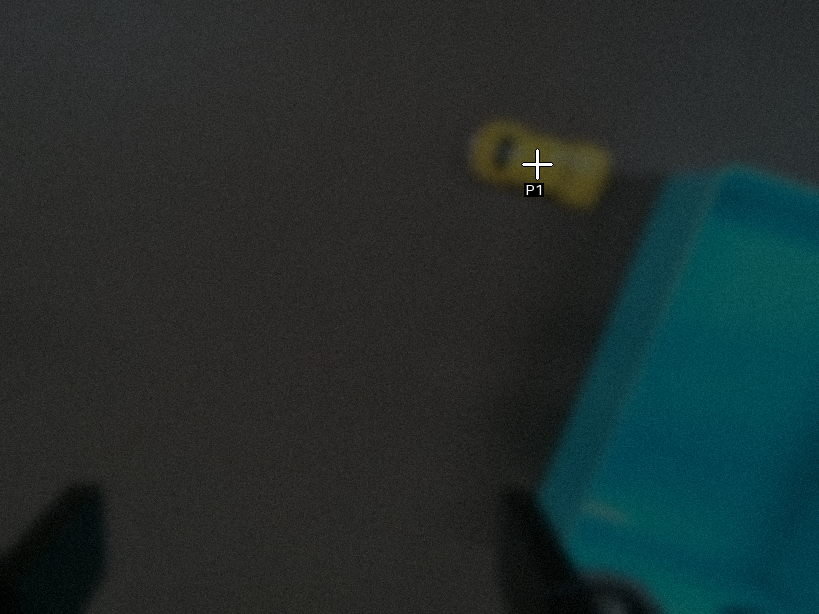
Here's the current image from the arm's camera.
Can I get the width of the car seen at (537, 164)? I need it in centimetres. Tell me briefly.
About 4.4 centimetres.

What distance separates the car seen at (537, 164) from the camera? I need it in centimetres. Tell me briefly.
Looks like 50.6 centimetres.

